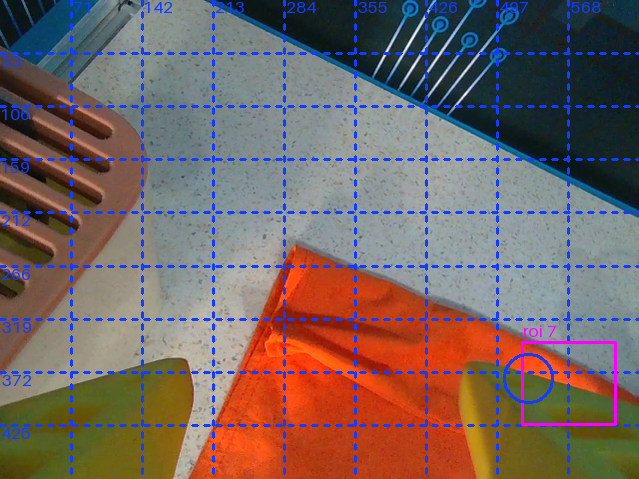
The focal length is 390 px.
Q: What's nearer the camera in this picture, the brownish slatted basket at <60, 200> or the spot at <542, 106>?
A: The brownish slatted basket at <60, 200>
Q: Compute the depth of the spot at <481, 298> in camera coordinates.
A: Around 39.9 centimetres
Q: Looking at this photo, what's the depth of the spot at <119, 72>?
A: Around 37.8 centimetres
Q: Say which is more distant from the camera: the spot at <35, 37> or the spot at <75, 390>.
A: The spot at <35, 37>
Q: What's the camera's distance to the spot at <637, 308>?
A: Around 45.8 centimetres
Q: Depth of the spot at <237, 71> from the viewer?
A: Around 42.1 centimetres
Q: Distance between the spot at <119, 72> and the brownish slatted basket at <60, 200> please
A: Around 31.5 centimetres
